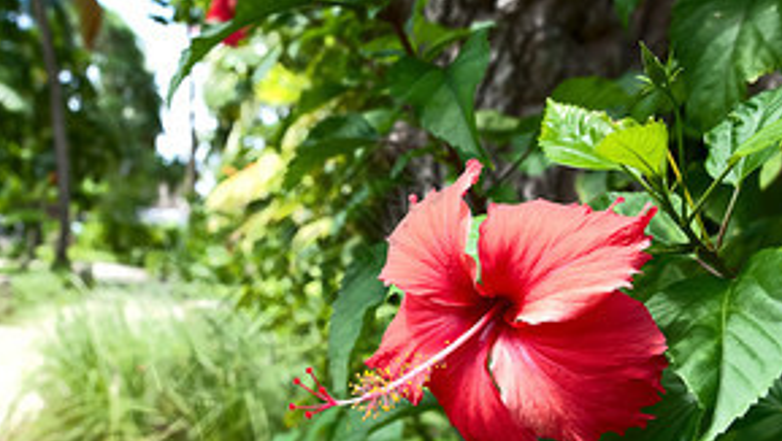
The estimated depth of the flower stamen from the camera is 46 centimeters.
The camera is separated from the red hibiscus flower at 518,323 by 43 centimeters.
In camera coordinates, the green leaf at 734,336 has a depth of 42 centimeters.
